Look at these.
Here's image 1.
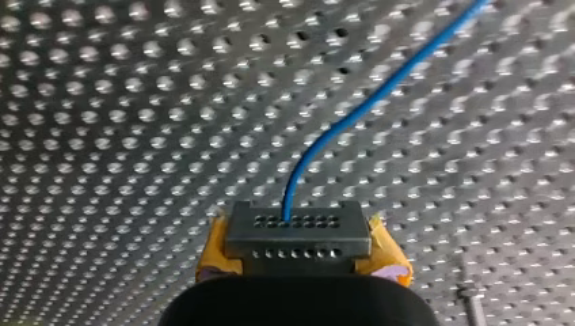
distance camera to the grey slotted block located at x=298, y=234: 12.2 cm.
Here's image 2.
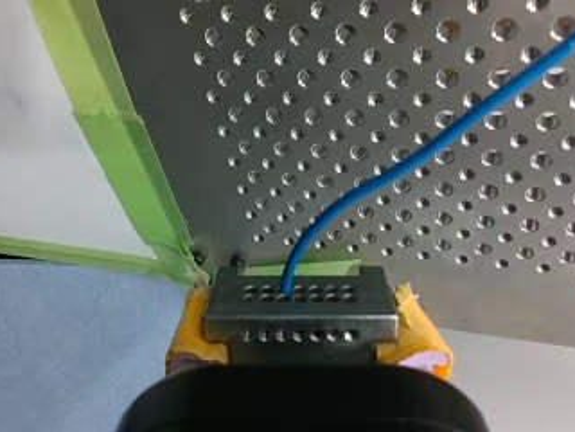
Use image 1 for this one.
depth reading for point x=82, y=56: 23.3 cm.
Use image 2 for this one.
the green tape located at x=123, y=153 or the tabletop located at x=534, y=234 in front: The tabletop.
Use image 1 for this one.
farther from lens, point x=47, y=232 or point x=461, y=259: Point x=47, y=232.
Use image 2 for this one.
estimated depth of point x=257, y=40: 24.1 cm.
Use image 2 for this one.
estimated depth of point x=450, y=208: 27.5 cm.
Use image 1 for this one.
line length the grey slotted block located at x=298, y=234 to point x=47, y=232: 30.4 cm.
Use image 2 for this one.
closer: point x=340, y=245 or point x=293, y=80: Point x=293, y=80.
